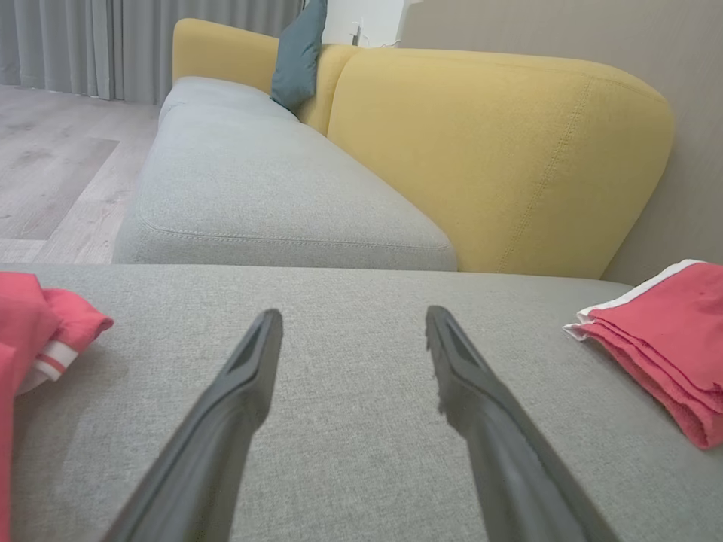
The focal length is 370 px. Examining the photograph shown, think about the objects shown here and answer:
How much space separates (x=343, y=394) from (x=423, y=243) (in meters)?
0.46

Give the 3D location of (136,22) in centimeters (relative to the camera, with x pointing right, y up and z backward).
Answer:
(-170.6, 189.7, -275.3)

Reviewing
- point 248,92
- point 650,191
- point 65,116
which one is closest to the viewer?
point 650,191

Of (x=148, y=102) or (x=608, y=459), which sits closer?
(x=608, y=459)

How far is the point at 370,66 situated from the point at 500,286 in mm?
1014

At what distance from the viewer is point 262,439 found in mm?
189

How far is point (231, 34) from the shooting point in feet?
7.61

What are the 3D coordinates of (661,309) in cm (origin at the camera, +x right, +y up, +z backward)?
(28.3, -3.6, -34.3)

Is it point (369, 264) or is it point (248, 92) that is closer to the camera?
point (369, 264)

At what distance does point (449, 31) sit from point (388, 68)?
458 mm

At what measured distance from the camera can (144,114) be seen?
8.550 feet

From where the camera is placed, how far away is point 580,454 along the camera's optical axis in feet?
0.75

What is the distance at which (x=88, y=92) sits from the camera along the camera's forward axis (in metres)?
2.81

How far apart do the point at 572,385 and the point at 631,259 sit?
2.018 feet

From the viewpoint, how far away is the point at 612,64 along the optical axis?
81.1 centimetres

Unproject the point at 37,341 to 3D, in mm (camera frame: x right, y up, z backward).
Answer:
(-154, -33, -165)

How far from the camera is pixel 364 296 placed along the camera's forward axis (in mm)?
355

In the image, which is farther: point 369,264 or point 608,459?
point 369,264

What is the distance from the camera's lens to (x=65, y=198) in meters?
1.20

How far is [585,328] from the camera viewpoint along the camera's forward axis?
0.35m

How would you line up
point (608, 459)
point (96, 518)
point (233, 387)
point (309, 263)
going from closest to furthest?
point (233, 387) → point (96, 518) → point (608, 459) → point (309, 263)

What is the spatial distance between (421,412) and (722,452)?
0.24 meters

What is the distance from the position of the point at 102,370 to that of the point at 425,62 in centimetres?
99.5
